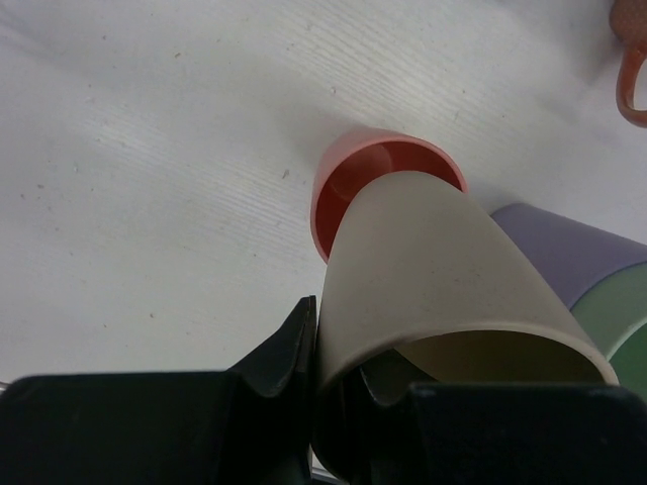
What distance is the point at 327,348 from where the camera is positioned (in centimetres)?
9.4

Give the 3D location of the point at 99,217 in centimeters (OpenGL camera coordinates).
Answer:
(-16.7, 2.2, -28.5)

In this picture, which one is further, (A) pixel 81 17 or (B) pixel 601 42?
(B) pixel 601 42

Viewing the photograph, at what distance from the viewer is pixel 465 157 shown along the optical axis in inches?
11.45

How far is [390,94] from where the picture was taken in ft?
0.88

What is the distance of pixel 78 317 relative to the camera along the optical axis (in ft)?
1.04

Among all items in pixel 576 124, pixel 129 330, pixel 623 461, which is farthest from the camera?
pixel 129 330

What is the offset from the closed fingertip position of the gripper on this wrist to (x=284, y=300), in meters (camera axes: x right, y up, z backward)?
(-0.037, -0.025, -0.177)

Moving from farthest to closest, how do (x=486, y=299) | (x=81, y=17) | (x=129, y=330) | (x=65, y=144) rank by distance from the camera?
(x=129, y=330)
(x=65, y=144)
(x=81, y=17)
(x=486, y=299)

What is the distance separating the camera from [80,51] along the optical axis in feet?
0.79

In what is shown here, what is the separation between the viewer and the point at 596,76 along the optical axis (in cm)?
27.5

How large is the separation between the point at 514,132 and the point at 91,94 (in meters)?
0.29

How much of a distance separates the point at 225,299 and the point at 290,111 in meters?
0.15

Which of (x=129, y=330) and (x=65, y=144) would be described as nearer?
(x=65, y=144)

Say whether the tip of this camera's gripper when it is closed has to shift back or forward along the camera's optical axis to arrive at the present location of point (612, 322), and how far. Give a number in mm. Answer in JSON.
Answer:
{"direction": "forward", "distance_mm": 28}

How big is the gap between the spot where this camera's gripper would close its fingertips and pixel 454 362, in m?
0.05

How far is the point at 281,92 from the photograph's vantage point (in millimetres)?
261

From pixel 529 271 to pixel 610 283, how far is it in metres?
0.12

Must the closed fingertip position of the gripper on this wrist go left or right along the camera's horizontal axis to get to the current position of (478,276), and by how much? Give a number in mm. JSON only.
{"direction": "right", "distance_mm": 36}

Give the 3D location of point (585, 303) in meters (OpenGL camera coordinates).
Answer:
(0.124, -0.027, -0.192)

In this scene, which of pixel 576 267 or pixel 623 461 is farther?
pixel 576 267

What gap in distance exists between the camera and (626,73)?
0.822 ft

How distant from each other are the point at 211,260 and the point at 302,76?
150 mm

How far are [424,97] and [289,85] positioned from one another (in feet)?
0.30

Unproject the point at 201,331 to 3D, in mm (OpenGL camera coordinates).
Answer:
(-109, -70, -332)

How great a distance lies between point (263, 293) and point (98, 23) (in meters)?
0.21

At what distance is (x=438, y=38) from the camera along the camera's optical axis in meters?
0.26
